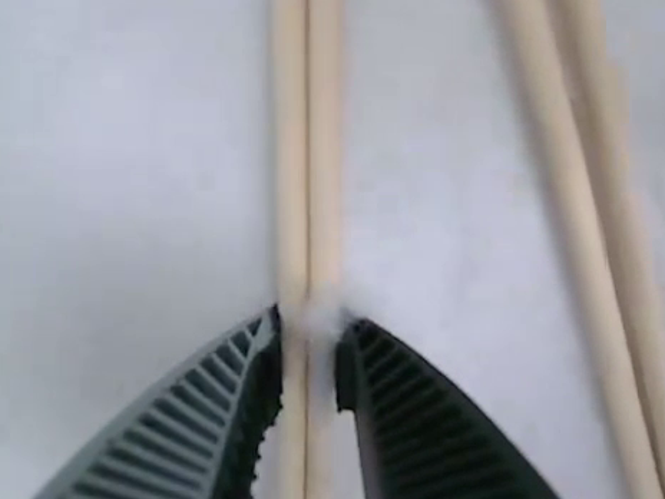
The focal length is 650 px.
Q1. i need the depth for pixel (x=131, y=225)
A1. Roughly 0.141 m.

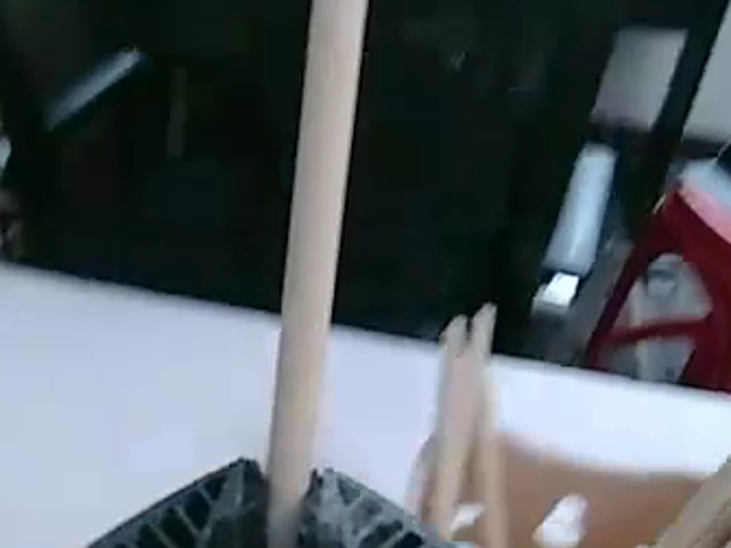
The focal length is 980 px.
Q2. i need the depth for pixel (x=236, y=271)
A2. Roughly 0.788 m.

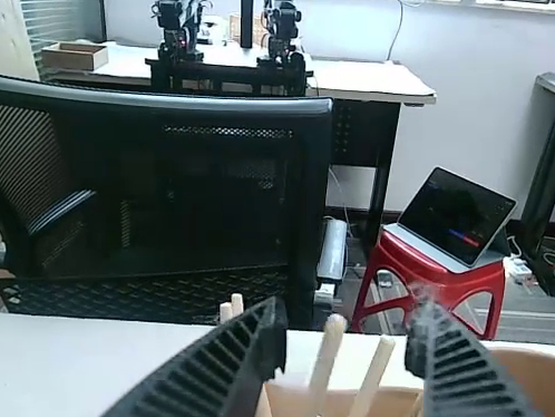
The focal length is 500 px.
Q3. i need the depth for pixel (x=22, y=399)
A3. Roughly 0.382 m.

